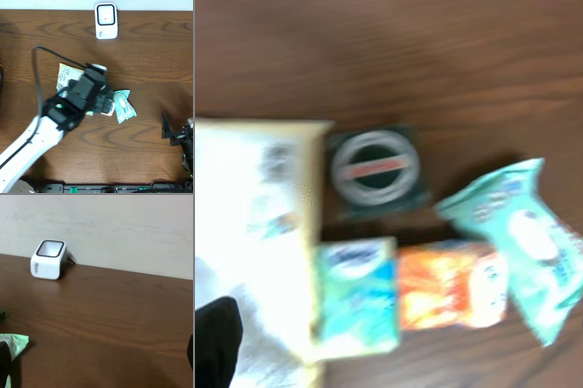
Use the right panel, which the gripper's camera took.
Distance the end effector must still advance to come level with the cream packet near <215, 237>? (in centimetres) Reply in plain English.
That'd be 11 centimetres.
Distance the end effector must still advance to come level with the dark green tin near <377, 173>? (in centimetres) Reply in plain English.
That'd be 16 centimetres.
Distance the end effector must still advance to come level with the orange packet near <450, 284>? (in centimetres) Reply in plain English.
That'd be 11 centimetres.
Distance the end effector must still advance to come level with the small blue-green packet near <356, 297>? (in centimetres) Reply in plain English.
That'd be 11 centimetres.
distance left right from fingers to the orange packet near <450, 284>? (in centimetres) Reply in plain English.
Estimate: 3 centimetres right.
How far should you strafe to line up with the dark green tin near <377, 173>? (in centimetres) Reply in plain English.
Estimate: 2 centimetres left.
Which side of the fingers is the small blue-green packet near <356, 297> on, and how far over? (in centimetres) Reply in plain English.
Looks like 3 centimetres left.
